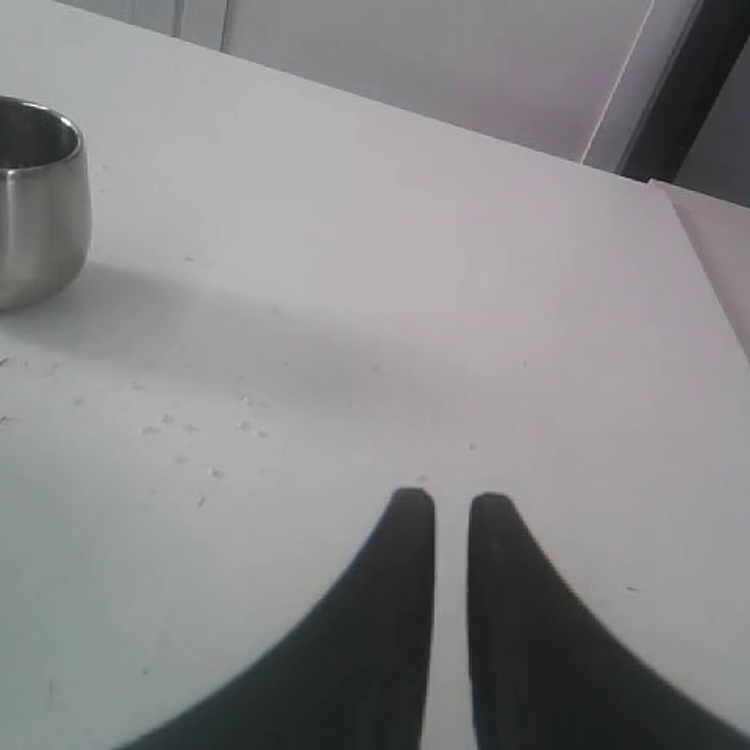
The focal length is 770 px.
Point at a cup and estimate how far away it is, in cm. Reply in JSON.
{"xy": [16, 203], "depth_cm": 31.9}
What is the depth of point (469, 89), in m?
0.88
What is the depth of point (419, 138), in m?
0.70
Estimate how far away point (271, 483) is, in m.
0.34
